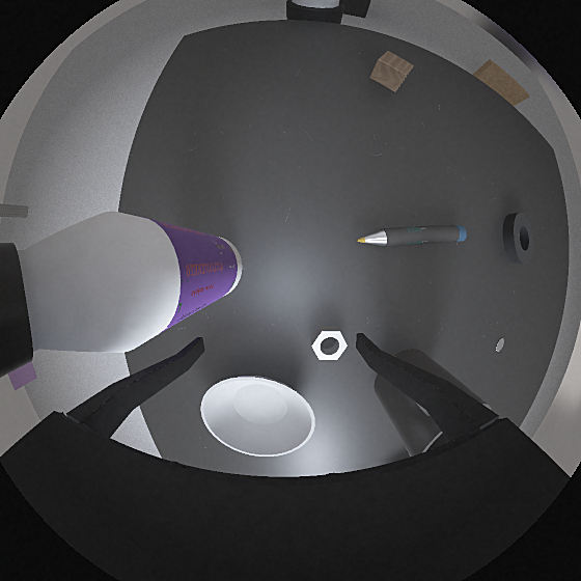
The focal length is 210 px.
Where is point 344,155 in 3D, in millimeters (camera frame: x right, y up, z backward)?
(48, 119, -153)

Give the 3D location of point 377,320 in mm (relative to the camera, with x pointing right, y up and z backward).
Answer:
(77, -26, -175)

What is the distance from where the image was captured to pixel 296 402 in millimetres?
175

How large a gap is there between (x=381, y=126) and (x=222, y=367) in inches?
11.09

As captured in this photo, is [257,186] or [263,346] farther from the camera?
[263,346]

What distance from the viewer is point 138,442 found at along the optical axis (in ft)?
3.24

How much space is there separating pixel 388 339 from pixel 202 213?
0.20 meters

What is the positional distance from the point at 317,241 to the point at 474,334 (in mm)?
217

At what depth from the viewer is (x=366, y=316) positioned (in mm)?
174

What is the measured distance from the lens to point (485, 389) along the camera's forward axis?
0.625 feet

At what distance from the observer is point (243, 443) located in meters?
0.17

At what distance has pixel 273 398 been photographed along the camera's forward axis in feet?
0.60

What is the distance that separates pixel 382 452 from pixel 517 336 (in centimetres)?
26.8

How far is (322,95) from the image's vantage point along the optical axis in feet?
0.47

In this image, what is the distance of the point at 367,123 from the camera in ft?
0.48
